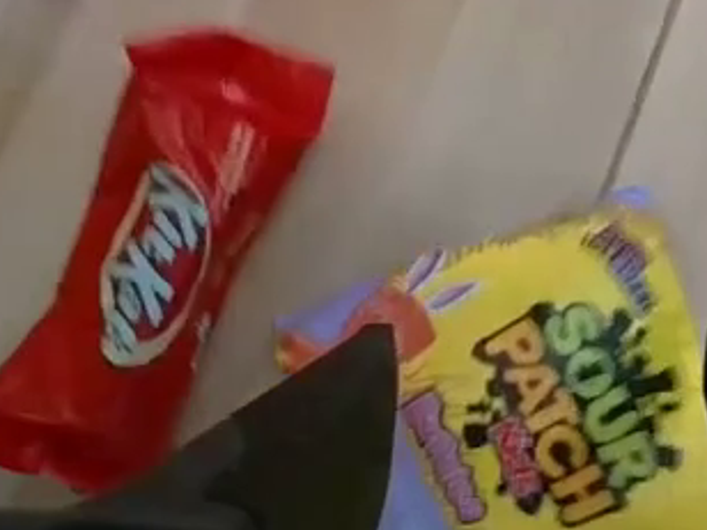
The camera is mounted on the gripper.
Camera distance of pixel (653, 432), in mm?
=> about 133 millimetres
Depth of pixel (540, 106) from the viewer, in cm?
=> about 15.1 centimetres
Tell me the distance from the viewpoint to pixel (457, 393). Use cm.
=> about 13.8 centimetres
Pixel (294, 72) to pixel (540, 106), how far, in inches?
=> about 2.0 inches
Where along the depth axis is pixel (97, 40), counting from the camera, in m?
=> about 0.167 metres
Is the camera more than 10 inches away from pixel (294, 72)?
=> nope
